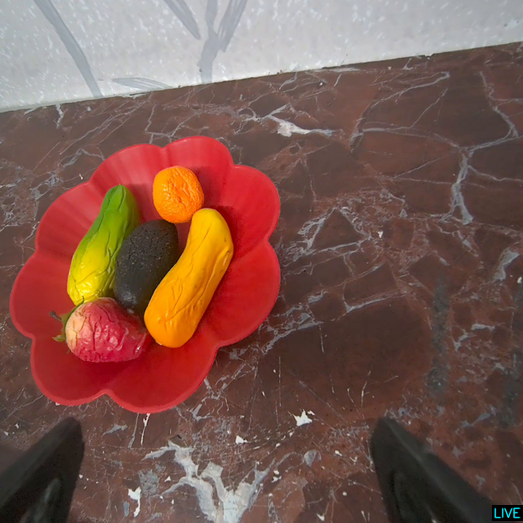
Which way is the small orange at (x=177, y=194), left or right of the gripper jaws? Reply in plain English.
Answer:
Pretty sure it's left.
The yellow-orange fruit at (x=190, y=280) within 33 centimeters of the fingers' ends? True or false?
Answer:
true
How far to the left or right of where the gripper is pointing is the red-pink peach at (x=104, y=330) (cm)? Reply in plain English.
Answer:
9.3 centimeters to the left, approximately.
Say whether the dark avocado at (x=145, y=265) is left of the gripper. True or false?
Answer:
true
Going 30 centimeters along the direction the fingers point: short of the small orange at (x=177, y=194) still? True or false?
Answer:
false
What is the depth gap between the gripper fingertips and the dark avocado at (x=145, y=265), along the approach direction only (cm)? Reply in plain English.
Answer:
17.2 centimeters ahead.
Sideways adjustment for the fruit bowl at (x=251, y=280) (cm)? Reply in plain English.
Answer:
For the fruit bowl at (x=251, y=280): 2.6 centimeters to the right.
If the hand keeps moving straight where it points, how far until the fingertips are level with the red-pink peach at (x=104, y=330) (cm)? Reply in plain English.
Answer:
12.7 centimeters along the approach axis.
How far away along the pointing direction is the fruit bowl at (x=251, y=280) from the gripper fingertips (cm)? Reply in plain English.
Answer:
Estimated 15.4 centimeters.
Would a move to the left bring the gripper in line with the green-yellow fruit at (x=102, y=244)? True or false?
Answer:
true
